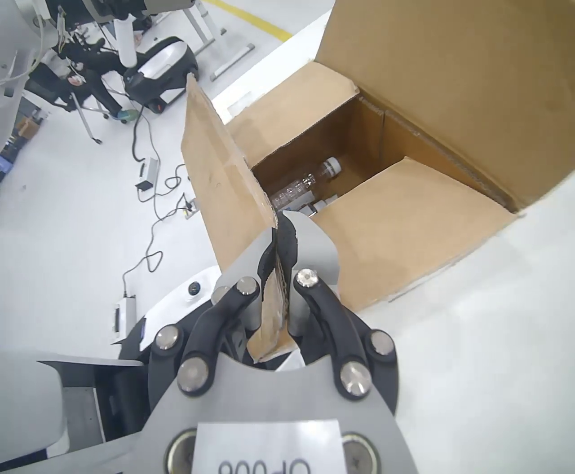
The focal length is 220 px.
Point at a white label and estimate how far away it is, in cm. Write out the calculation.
Position in the image: (269, 445)
Edge pixels: (194, 446), (343, 446)
Apparent span = 343 - 194 = 149 px
True span ~ 3.3 cm
Distance = focal length * true span / apparent span = 220 * 3.3 / 149 = 4.9 cm
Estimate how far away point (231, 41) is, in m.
2.02
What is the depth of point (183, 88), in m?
1.94
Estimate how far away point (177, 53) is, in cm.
173.6
